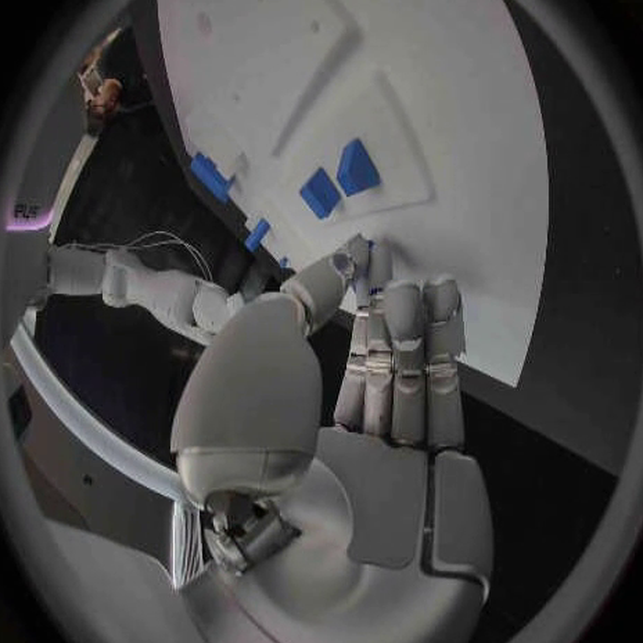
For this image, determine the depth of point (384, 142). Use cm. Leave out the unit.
6
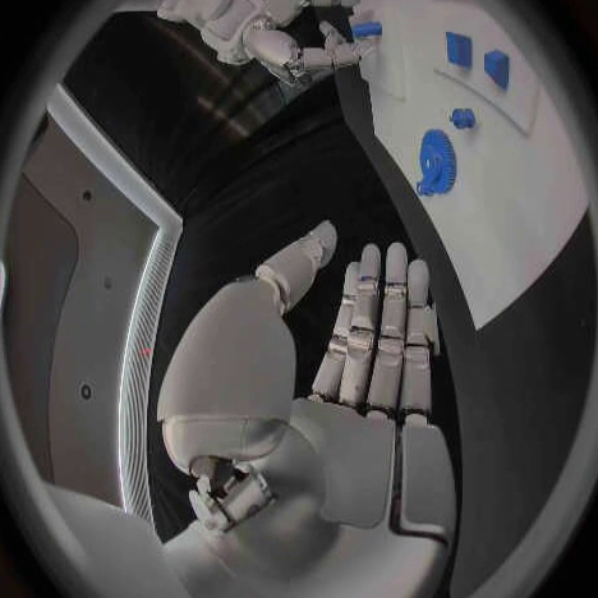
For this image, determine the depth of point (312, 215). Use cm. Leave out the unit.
79
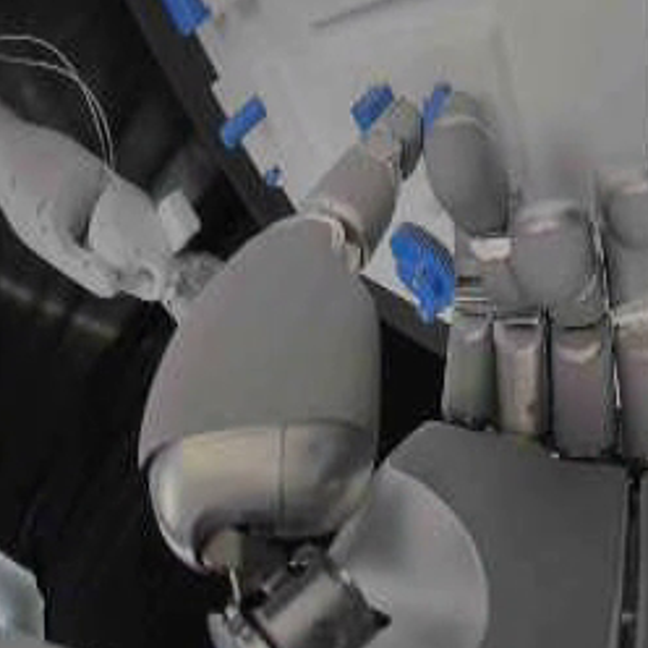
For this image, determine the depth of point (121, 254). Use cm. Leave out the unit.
35
